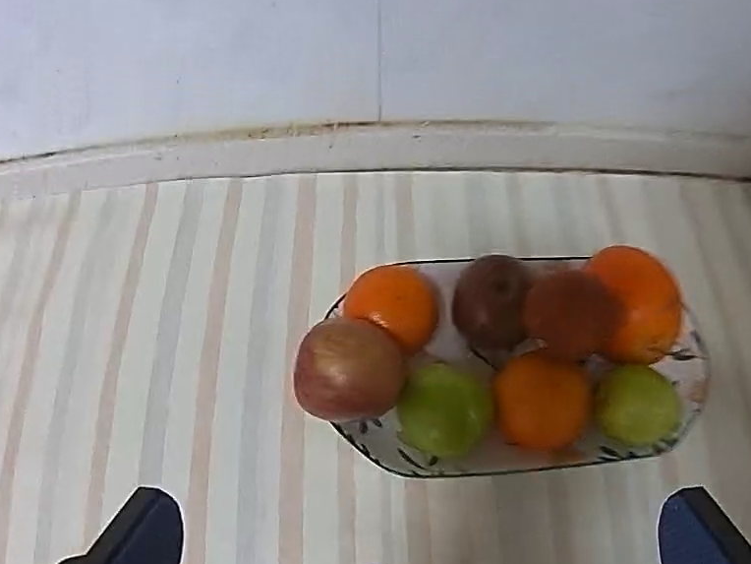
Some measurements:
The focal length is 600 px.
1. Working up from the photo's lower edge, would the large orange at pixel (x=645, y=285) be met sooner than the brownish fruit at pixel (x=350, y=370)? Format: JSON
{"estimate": "no"}
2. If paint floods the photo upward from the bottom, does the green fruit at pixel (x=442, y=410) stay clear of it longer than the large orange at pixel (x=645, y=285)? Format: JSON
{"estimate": "no"}
